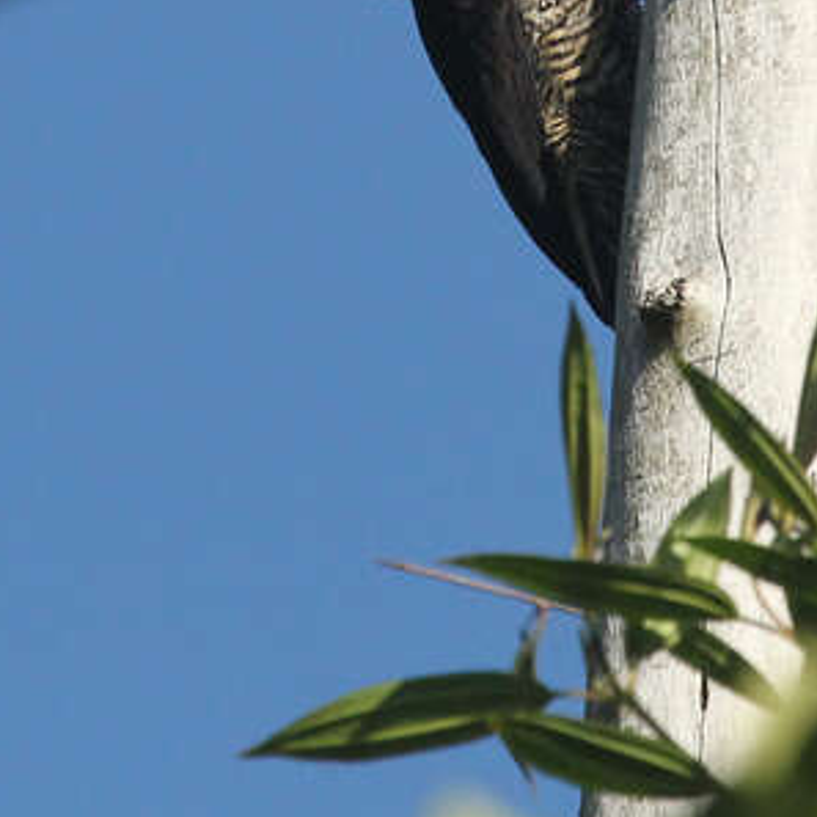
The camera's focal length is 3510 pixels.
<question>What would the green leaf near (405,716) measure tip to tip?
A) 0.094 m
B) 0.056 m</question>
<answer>A</answer>
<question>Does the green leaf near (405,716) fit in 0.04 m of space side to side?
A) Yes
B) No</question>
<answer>A</answer>
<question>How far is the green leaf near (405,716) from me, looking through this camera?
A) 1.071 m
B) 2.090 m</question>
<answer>A</answer>
